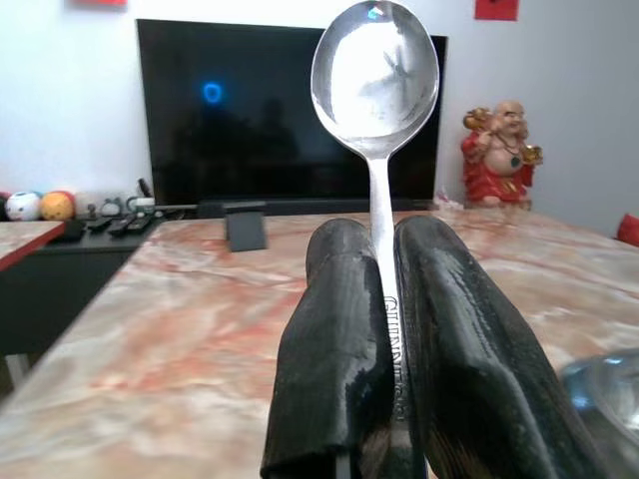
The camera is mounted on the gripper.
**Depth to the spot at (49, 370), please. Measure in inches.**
14.5 in

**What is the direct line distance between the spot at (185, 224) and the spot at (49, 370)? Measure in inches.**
20.5 in

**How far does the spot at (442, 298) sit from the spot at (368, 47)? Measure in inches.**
3.8 in

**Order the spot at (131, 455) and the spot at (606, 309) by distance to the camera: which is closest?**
the spot at (131, 455)

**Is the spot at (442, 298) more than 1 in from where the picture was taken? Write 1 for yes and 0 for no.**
1

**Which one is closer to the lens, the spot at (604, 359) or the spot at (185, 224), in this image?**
the spot at (604, 359)

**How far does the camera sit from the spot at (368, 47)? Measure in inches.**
5.1 in

